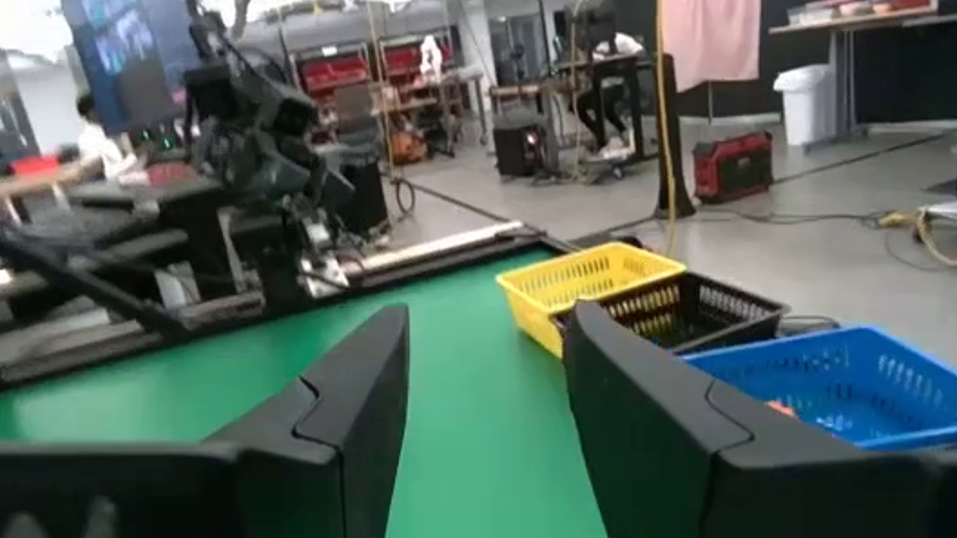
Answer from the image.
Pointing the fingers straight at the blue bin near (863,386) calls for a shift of 29.5 centimeters right and 19.3 centimeters down.
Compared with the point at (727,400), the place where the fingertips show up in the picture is higher.
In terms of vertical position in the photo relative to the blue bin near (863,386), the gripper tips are further up.
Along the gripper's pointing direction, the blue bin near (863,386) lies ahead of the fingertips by 25.1 centimeters.
